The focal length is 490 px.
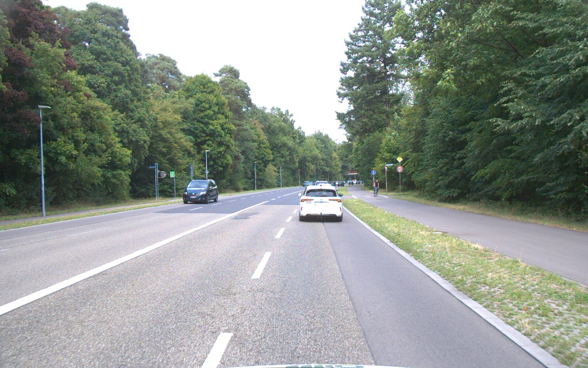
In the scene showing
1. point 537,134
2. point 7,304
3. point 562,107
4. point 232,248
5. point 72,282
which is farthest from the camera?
point 537,134

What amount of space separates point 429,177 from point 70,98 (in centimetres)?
2406

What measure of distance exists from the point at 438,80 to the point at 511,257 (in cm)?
1813

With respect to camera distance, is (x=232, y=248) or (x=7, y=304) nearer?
(x=7, y=304)

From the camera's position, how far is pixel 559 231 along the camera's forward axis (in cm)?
1396

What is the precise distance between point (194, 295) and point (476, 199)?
91.7ft

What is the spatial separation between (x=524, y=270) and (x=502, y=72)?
17.1 meters

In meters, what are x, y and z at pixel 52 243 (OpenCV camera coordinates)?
(-6.12, 1.48, 12.27)

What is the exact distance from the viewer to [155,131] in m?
52.8

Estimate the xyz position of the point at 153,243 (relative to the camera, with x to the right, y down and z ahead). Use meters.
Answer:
(-3.65, 1.49, 12.42)

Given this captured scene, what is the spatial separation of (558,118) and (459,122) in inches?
672

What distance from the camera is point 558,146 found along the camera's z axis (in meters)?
16.7

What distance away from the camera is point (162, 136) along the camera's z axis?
54.5 m

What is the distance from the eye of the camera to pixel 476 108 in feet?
108

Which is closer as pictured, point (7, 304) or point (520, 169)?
point (7, 304)

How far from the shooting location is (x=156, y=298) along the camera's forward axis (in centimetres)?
645

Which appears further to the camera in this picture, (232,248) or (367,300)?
(232,248)

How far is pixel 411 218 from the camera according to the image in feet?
68.0

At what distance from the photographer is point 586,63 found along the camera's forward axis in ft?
51.1

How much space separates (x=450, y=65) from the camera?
2197cm

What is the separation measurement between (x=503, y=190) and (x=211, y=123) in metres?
47.9

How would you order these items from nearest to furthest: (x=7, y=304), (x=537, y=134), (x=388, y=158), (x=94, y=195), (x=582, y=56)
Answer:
(x=7, y=304), (x=582, y=56), (x=537, y=134), (x=94, y=195), (x=388, y=158)

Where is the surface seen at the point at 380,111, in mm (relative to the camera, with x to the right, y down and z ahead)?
(11504, -9291, 69318)
